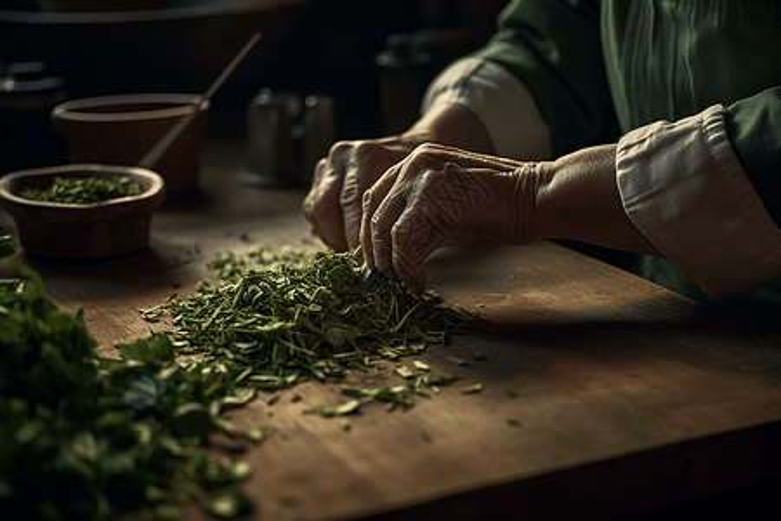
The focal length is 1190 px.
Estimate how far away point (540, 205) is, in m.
0.77
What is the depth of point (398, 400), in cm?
66.6
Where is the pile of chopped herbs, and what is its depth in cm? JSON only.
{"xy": [308, 323], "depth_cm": 72.1}
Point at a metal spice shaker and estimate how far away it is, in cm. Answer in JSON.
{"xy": [316, 132], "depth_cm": 110.8}
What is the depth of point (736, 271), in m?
0.73
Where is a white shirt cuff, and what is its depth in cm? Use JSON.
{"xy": [493, 106], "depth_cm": 95.3}
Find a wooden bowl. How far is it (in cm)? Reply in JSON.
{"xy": [134, 132], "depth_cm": 102.8}
